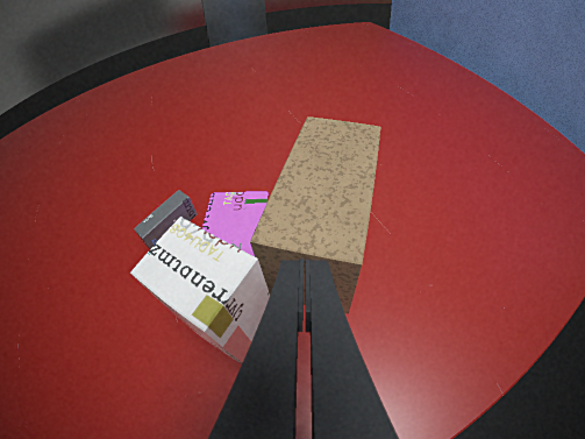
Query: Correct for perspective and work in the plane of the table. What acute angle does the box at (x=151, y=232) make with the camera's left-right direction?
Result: 53°.
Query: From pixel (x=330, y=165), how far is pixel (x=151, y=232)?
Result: 0.148 meters.
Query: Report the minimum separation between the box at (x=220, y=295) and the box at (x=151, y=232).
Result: 0.078 meters.
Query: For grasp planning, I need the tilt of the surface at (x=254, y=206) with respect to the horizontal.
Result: 0°.
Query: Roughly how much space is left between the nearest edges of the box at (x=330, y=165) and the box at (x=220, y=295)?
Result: 0.016 meters.
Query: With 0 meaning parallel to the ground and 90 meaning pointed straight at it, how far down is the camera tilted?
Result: 52°.
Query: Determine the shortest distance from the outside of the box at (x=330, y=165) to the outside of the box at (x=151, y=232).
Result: 0.086 meters.
